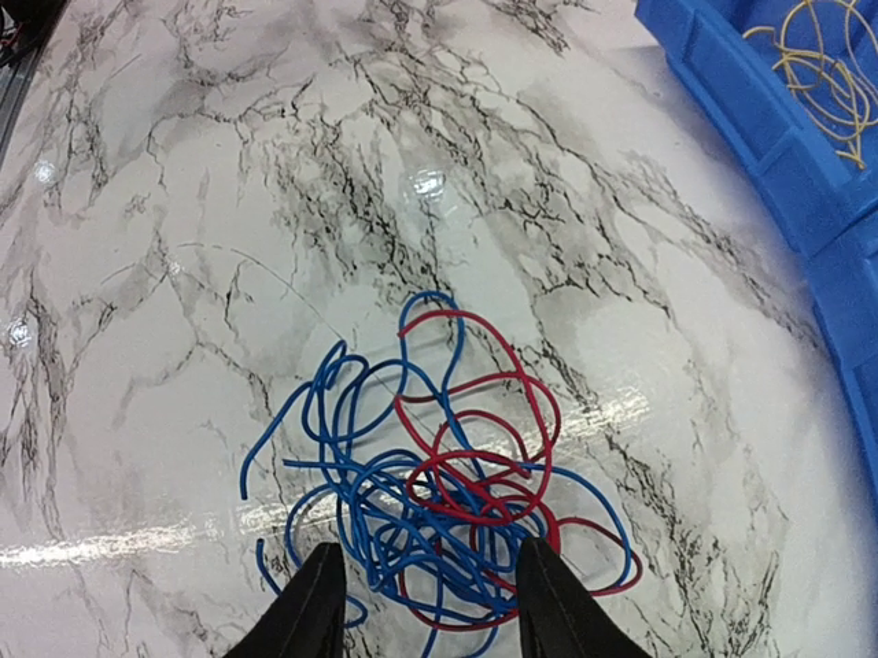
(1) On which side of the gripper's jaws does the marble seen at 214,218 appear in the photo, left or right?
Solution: Left
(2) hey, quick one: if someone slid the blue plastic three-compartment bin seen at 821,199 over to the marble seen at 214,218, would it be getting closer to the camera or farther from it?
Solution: Farther
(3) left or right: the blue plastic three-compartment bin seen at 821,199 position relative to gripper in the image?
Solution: Right
